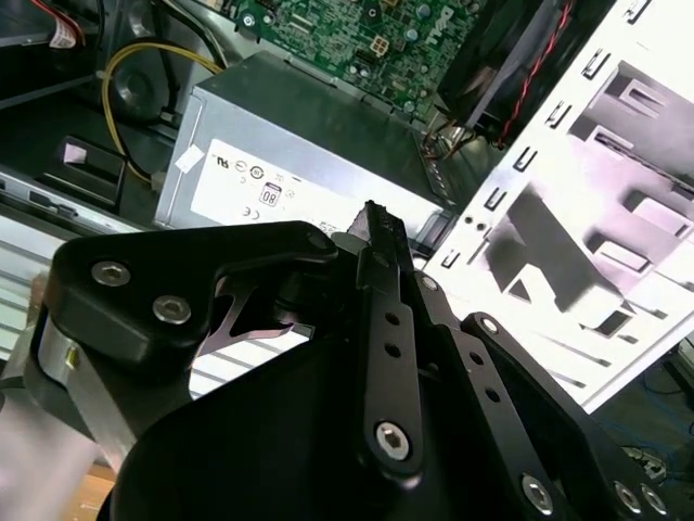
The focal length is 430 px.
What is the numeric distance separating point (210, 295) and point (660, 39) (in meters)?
0.383

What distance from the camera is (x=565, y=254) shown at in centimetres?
30.0

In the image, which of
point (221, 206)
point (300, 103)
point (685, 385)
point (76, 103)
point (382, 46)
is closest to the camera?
point (221, 206)

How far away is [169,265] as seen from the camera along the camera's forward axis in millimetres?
83

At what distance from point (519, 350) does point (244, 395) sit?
0.245 ft

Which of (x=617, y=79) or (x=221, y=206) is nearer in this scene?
(x=221, y=206)

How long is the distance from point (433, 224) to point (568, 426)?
0.472ft

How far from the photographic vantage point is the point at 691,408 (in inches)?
66.98

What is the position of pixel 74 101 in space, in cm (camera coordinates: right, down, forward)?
(-21.2, -12.2, 33.2)

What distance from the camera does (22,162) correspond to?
24.3cm

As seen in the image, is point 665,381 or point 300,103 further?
point 665,381

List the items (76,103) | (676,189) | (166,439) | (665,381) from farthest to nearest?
(665,381)
(676,189)
(76,103)
(166,439)

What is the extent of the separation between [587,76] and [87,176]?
23.8cm

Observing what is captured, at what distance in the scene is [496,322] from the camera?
12.1 centimetres

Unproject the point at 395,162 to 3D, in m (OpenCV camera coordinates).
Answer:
(0.028, -0.054, 0.242)

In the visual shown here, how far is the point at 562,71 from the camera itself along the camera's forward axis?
0.173 metres

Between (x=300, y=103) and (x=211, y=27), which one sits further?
(x=211, y=27)

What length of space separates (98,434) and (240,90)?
0.185 metres

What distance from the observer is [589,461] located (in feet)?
0.266

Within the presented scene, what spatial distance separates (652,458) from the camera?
1889 millimetres

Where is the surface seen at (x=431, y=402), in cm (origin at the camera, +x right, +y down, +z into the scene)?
(1.7, 2.9, 8.6)

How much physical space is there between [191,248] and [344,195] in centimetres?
13.5

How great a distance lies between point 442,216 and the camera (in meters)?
0.221
